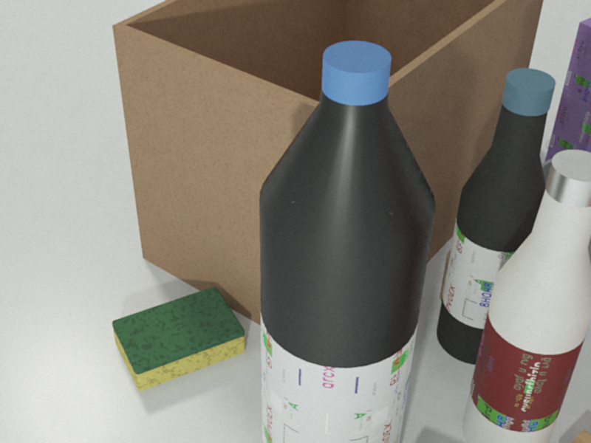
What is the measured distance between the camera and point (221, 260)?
654 millimetres

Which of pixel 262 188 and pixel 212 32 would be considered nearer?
pixel 262 188

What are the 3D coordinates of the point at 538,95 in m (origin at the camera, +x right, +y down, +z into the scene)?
(0.148, -0.077, 0.506)

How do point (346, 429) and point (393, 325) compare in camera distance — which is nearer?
point (393, 325)

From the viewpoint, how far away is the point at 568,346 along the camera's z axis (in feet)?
1.619

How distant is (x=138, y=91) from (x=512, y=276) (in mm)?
299

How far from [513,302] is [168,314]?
273mm

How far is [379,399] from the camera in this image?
45.6 cm

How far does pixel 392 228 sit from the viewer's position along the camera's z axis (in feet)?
1.261

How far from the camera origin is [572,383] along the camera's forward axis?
24.64 inches

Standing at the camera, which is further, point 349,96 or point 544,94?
point 544,94

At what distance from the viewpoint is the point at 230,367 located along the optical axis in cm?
63.3

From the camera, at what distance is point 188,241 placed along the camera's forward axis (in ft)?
2.196

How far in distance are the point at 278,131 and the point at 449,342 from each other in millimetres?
223

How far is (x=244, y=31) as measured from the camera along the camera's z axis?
70.7 centimetres

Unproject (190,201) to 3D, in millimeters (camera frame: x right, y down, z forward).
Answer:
(-81, -15, 640)

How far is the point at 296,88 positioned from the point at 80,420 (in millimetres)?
381
